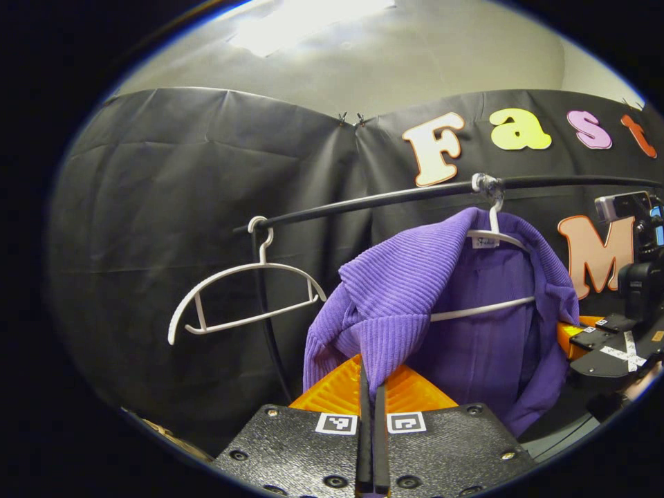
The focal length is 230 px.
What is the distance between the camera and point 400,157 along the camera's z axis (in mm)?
805

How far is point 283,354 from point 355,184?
2.504 feet

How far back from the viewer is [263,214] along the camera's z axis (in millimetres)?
603

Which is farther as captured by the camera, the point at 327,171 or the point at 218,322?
the point at 327,171

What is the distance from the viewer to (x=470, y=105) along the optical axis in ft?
1.927

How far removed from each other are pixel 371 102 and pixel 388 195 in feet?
3.842

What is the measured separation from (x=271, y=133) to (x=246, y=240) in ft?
1.463

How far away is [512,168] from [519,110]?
1.116 feet

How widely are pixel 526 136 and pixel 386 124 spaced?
2.085 ft

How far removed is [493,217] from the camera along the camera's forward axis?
0.647 feet

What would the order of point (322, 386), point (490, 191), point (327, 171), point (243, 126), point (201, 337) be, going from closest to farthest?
point (322, 386), point (490, 191), point (201, 337), point (243, 126), point (327, 171)

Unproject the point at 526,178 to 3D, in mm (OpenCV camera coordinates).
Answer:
(241, -107, 186)

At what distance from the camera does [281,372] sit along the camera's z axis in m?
0.323

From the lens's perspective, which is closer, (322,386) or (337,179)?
(322,386)

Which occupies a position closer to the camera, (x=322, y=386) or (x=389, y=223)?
(x=322, y=386)

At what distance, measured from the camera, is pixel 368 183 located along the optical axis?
90.3 centimetres

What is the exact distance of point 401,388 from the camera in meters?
0.084

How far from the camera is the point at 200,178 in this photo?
48.8 cm

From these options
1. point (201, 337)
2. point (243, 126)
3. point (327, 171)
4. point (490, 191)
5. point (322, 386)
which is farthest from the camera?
point (327, 171)

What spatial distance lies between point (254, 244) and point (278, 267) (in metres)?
0.064

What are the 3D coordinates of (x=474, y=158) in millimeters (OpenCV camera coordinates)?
(477, -368, 588)

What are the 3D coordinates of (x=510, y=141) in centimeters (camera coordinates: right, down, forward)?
(59.2, -44.0, 49.0)

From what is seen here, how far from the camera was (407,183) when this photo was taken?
77.3cm
